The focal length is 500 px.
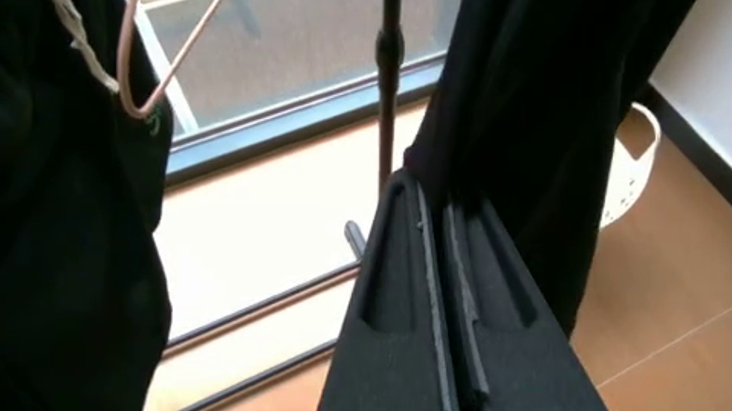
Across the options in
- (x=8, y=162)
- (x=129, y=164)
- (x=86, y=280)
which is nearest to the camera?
(x=8, y=162)

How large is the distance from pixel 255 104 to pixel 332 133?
0.736 ft

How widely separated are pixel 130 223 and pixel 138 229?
13 millimetres

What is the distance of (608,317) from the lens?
1219 millimetres

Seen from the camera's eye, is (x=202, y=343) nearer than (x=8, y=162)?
No

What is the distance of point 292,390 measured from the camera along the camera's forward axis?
110.9 centimetres

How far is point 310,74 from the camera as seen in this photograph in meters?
1.35

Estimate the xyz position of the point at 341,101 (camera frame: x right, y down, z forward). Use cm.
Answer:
(-6.8, -29.5, 141.5)

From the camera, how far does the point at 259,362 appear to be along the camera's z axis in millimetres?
1134

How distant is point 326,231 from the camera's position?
4.229ft

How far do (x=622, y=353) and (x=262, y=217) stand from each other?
0.95 m

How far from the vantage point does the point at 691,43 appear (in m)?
1.29

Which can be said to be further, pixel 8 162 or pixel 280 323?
pixel 280 323

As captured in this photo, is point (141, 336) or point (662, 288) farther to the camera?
point (662, 288)

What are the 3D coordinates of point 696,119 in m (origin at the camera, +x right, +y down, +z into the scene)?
(0.941, -0.245, 1.366)

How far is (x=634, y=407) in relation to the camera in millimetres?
1116

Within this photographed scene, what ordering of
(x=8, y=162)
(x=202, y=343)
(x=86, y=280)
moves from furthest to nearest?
1. (x=202, y=343)
2. (x=86, y=280)
3. (x=8, y=162)

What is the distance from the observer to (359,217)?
4.319ft

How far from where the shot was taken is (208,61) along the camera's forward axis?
3.874ft

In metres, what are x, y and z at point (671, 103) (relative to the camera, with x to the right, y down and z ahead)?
(0.894, -0.301, 1.406)

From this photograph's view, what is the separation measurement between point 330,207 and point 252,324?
0.35 m

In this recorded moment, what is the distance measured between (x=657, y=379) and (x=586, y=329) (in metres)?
0.20

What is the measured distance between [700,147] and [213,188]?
136.8cm
